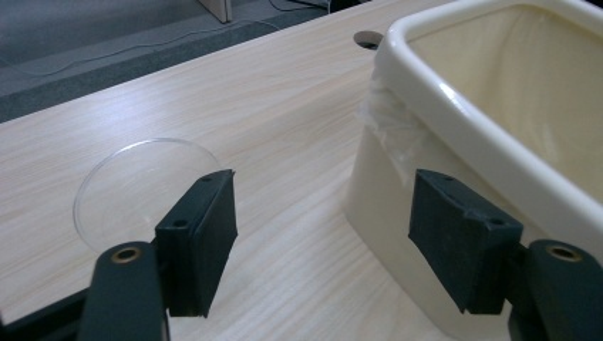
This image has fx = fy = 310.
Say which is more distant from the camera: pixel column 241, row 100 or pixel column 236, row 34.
Pixel column 236, row 34.
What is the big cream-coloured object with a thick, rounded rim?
It is an open-topped bin.
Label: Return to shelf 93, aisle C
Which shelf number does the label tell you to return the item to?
The label says to return it to shelf 93.
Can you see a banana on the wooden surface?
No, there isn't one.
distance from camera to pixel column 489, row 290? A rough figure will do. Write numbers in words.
Seven centimetres.
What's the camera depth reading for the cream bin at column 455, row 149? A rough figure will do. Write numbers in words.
Twelve centimetres.
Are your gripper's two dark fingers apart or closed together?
My gripper's fingers are apart.
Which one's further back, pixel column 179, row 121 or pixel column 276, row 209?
Pixel column 179, row 121.
